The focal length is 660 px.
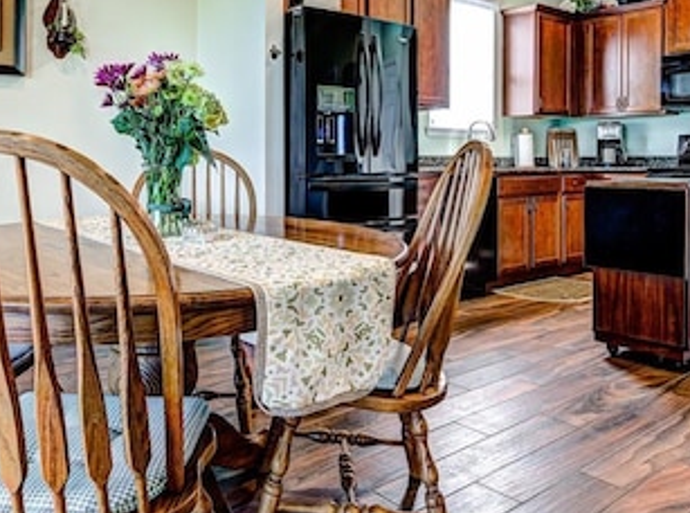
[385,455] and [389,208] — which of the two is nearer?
[385,455]

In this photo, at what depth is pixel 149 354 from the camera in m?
1.97

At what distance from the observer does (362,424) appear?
252 cm

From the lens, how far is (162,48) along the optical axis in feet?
11.5

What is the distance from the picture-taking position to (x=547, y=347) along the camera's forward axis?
3.49 m

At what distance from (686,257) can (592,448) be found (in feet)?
3.89

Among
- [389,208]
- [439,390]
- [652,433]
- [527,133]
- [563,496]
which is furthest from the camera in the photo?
[527,133]

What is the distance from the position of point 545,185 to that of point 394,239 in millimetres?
3544

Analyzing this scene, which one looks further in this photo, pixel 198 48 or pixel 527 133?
pixel 527 133

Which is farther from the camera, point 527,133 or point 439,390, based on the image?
point 527,133

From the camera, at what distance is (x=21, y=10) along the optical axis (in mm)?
2965

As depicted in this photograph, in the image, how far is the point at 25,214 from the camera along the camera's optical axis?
0.89 meters

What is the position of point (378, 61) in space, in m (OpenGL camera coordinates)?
(0.18, 1.10, -3.62)

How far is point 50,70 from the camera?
313 centimetres

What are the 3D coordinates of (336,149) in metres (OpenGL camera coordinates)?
(-0.05, 0.57, -3.44)

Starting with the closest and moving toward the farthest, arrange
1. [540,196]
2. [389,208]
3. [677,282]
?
[677,282], [389,208], [540,196]

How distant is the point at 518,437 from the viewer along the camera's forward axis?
8.00 feet

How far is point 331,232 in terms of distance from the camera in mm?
2017

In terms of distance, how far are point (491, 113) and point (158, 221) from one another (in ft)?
15.0

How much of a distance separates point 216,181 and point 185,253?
206 cm

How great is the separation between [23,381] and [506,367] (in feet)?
6.73

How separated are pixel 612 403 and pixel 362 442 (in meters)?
1.36

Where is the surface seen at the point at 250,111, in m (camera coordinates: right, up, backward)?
(-0.49, 0.75, -3.31)
